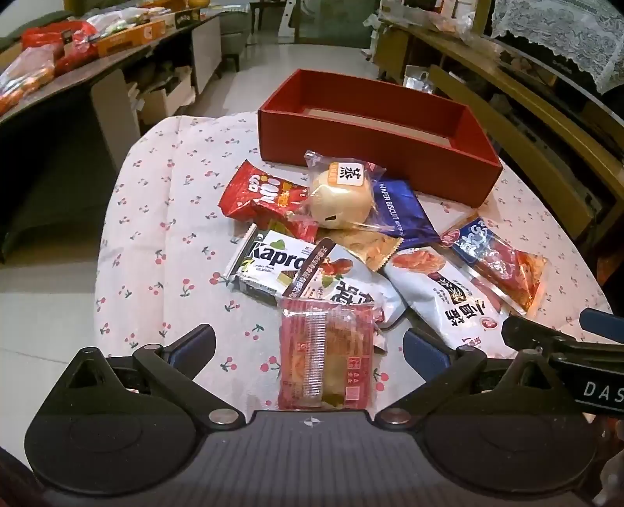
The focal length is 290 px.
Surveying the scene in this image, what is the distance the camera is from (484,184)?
289mm

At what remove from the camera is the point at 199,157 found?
13.25 inches

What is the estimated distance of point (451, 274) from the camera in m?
0.221

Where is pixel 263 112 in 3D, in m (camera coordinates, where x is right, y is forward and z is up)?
(-0.052, 0.283, 0.162)

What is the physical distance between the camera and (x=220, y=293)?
22.7 centimetres

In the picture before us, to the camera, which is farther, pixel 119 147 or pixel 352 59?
pixel 352 59

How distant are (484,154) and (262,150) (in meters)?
0.279

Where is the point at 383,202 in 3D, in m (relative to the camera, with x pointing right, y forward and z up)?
(0.074, 0.290, 0.062)

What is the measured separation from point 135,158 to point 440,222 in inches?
14.92

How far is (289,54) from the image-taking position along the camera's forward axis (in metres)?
1.698

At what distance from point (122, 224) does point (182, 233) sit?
70mm

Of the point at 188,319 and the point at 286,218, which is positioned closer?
the point at 188,319

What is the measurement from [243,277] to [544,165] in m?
0.523

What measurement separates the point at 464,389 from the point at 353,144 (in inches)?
10.94

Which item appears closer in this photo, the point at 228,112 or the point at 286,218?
the point at 286,218

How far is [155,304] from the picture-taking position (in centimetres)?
21.1

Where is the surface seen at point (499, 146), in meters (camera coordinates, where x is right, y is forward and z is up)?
(0.418, 0.513, 0.259)

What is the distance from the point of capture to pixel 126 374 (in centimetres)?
7.8

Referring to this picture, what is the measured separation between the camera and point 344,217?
24.4 cm

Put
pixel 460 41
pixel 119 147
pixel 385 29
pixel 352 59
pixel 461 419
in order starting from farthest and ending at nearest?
pixel 352 59 > pixel 385 29 > pixel 460 41 > pixel 119 147 > pixel 461 419

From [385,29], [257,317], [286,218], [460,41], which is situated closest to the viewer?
[257,317]

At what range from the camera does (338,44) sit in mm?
2044

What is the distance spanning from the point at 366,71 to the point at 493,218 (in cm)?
167.0
